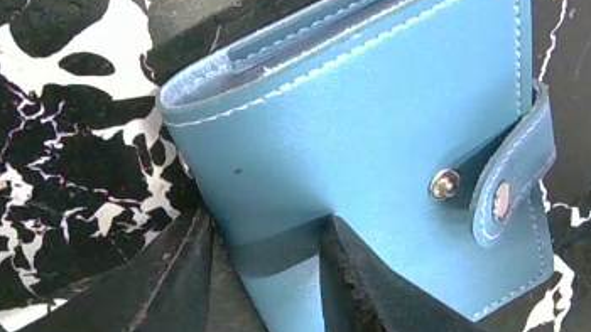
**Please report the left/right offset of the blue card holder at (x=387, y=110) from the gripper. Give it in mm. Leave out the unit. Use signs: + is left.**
-25

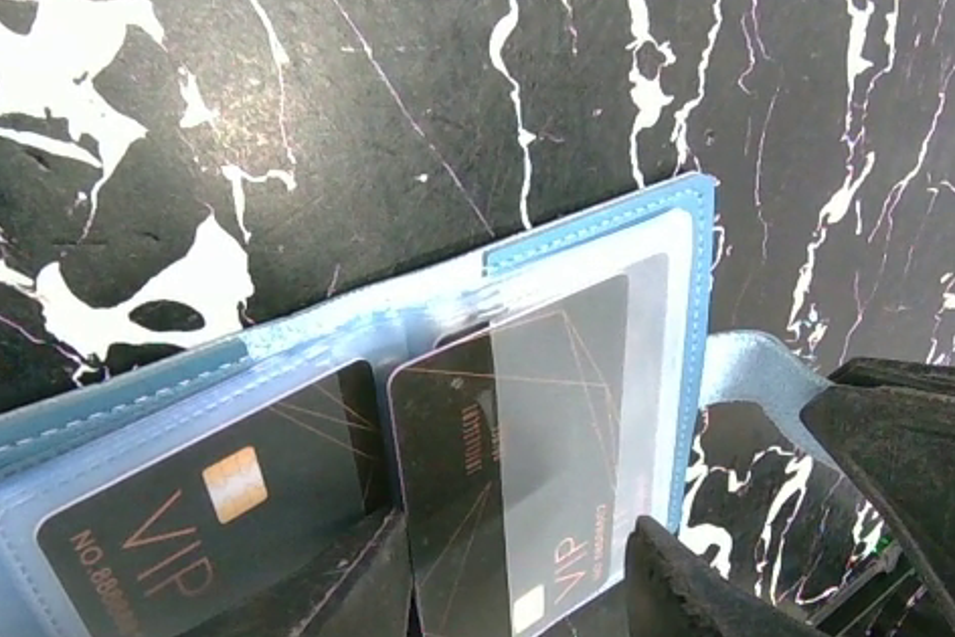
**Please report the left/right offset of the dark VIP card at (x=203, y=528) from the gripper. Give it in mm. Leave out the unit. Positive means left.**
46

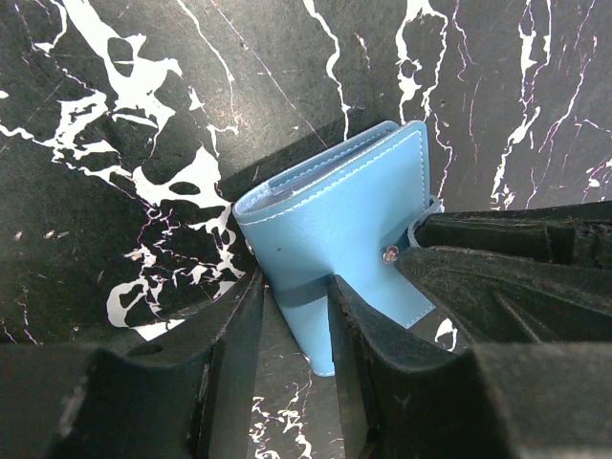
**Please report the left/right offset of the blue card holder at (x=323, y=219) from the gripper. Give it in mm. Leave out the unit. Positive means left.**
-10

